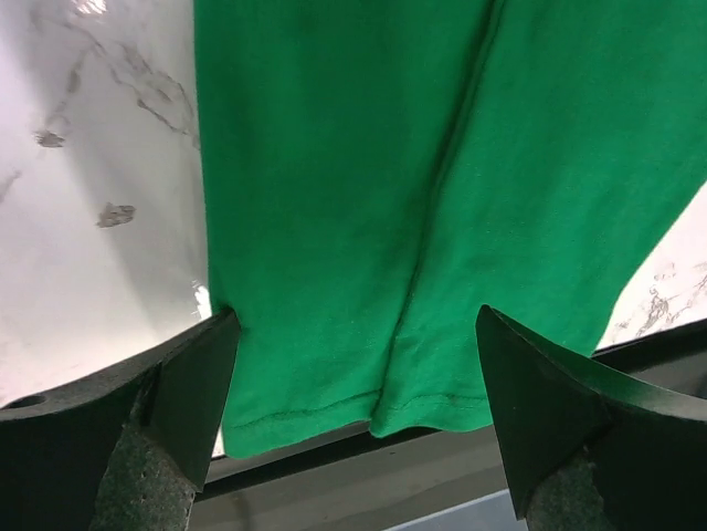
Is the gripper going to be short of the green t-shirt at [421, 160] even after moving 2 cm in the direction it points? yes
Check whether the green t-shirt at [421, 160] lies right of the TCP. yes
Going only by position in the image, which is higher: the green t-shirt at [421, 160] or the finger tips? the green t-shirt at [421, 160]
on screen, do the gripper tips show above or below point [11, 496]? above
